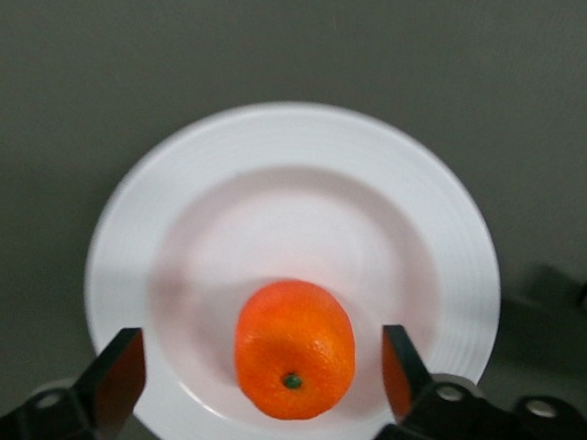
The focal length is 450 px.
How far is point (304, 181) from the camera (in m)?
0.236
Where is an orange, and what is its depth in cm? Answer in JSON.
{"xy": [293, 341], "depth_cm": 20.8}
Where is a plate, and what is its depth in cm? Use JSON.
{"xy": [260, 194], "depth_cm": 24.1}
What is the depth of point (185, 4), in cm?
23.6
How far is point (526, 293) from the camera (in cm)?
26.7
